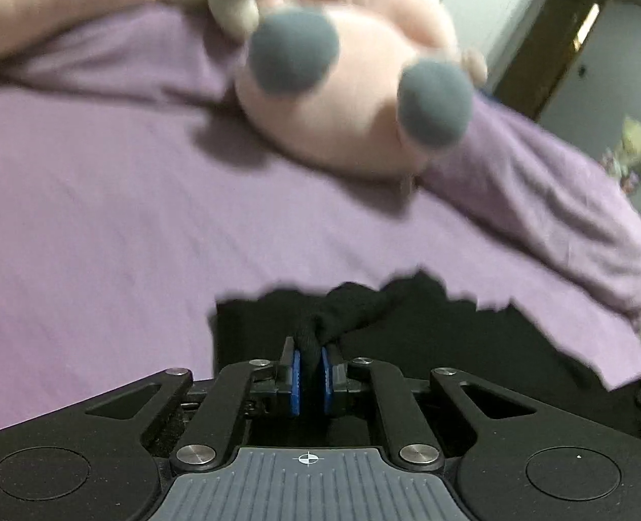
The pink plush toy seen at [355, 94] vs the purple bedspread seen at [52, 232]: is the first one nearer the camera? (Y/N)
N
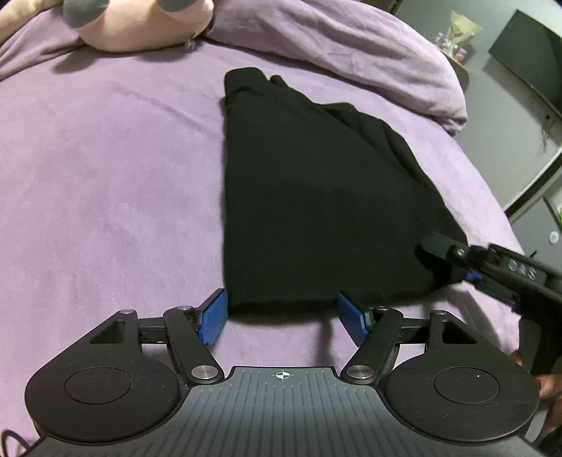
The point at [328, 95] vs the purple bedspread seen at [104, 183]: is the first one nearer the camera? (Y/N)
N
